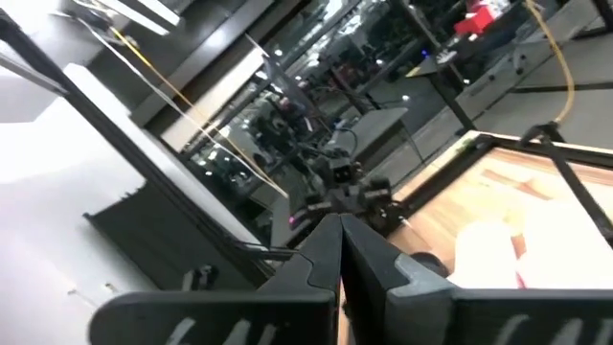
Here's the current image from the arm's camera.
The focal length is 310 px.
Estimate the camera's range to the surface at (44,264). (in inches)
I'd say 93.9 in.
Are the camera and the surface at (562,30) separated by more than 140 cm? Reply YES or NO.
YES
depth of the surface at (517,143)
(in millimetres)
Maybe 732 mm.
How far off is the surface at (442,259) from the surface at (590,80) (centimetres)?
Best guess: 260.2 cm.
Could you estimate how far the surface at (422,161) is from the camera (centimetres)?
310.8 cm from the camera.
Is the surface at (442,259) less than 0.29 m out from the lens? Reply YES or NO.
NO
